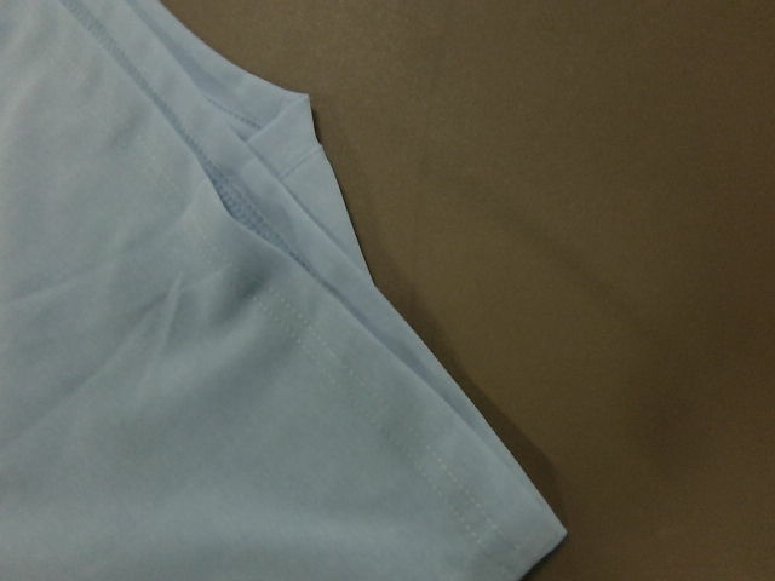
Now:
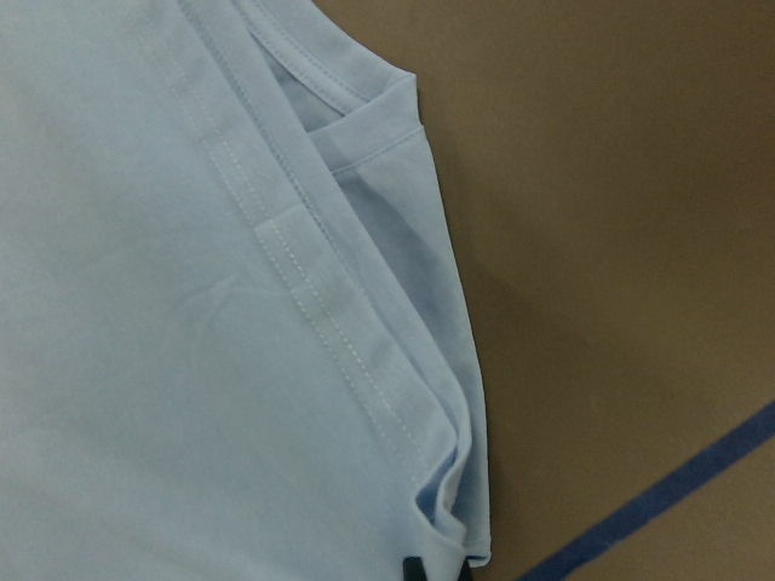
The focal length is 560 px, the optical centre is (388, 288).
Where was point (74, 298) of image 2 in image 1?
[61, 494]
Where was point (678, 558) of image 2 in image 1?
out of view
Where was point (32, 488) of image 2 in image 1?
out of view
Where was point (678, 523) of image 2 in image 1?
out of view
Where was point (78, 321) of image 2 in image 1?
[65, 521]
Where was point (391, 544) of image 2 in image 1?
out of view
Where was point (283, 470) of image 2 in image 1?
out of view
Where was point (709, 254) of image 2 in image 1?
out of view
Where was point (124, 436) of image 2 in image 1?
out of view
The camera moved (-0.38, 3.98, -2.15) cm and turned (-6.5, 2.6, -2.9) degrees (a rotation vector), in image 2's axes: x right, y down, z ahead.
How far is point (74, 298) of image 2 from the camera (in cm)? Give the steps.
Match in image 1: (61, 494)
Lens distortion: small
With the camera's turn undone = (61, 494) rotated by (6.5, -2.6, 2.9) degrees = (29, 412)
Parallax in y = 412 - 298 = 114 px
Pixels from centre = 412 - 288 = 124 px
Depth = (focal length · move down - pixels from centre · move ahead) / parallax = (560 · 3.98 - 124 · (-2.15)) / 114 = (2228.8 - (-266.6)) / 114 = 2495.4 / 114 = 21.9 cm
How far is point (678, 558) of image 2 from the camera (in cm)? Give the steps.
Match in image 1: out of view, so can't triangulate
Depth ≈ 19.3 cm
